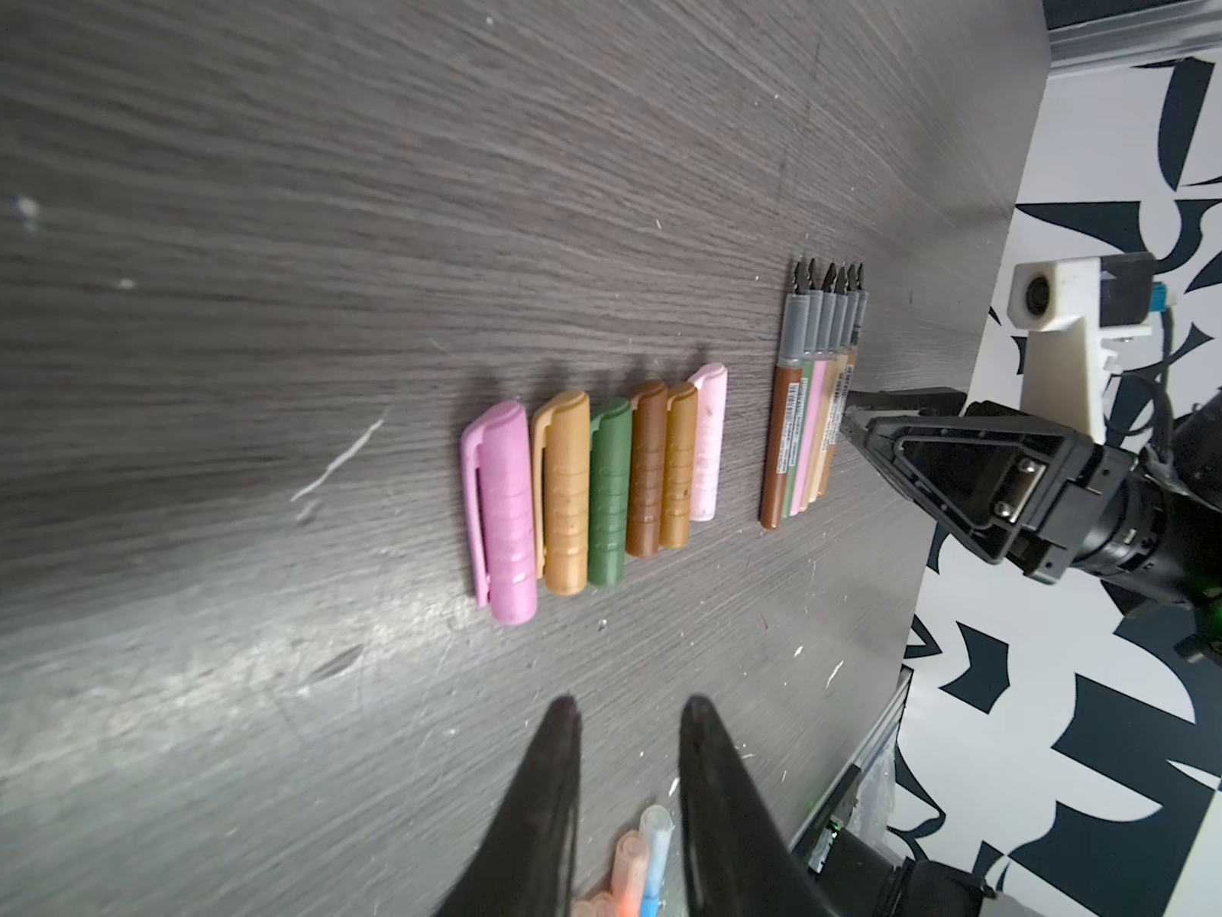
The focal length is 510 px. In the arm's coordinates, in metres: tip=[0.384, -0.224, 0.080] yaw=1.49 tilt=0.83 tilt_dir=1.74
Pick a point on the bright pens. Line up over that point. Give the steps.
Bright pens: pixel (635, 873)
Going straight down, the gripper lands at: (441, 588)
Offset right in the image: about 0.073 m
Offset up in the image: about -0.168 m
Image right, in the arm's axes = (cos(yaw), sin(yaw)) = (cos(1.49), sin(1.49)) = (0.081, 0.997)
Image up, in the arm's axes = (-sin(yaw), cos(yaw)) = (-0.997, 0.081)
Move = offset right * image right + offset up * image up = 0.073 * (0.081, 0.997) + (-0.168) * (-0.997, 0.081) = (0.173, 0.059) m
Target = tip + move = (0.384, -0.224) + (0.173, 0.059) = (0.557, -0.165) m
Length of the move = sqrt(0.173^2 + 0.059^2) = 0.183 m
Lined up already (within 0.02 m)? 0.183 >= 0.02, so no
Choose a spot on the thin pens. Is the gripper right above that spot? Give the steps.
Thin pens: pixel (800, 444)
Going straight down, the gripper lands at: (441, 588)
Offset right in the image: about 0.190 m
Offset up in the image: about -0.001 m
Image right, in the arm's axes = (cos(yaw), sin(yaw)) = (cos(1.49), sin(1.49)) = (0.081, 0.997)
Image up, in the arm's axes = (-sin(yaw), cos(yaw)) = (-0.997, 0.081)
Move = offset right * image right + offset up * image up = 0.190 * (0.081, 0.997) + (-0.001) * (-0.997, 0.081) = (0.016, 0.189) m
Target = tip + move = (0.384, -0.224) + (0.016, 0.189) = (0.400, -0.035) m
Length of the move = sqrt(0.016^2 + 0.189^2) = 0.190 m
Lined up (within 0.02 m)? 0.190 >= 0.02, so no
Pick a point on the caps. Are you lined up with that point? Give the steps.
Caps: pixel (609, 493)
Going straight down, the gripper lands at: (441, 588)
Offset right in the image: about 0.052 m
Offset up in the image: about 0.013 m
Image right, in the arm's axes = (cos(yaw), sin(yaw)) = (cos(1.49), sin(1.49)) = (0.081, 0.997)
Image up, in the arm's axes = (-sin(yaw), cos(yaw)) = (-0.997, 0.081)
Move = offset right * image right + offset up * image up = 0.052 * (0.081, 0.997) + 0.013 * (-0.997, 0.081) = (-0.009, 0.053) m
Target = tip + move = (0.384, -0.224) + (-0.009, 0.053) = (0.375, -0.171) m
Length of the move = sqrt((-0.009)^2 + 0.053^2) = 0.054 m
Lined up (within 0.02 m)? 0.054 >= 0.02, so no
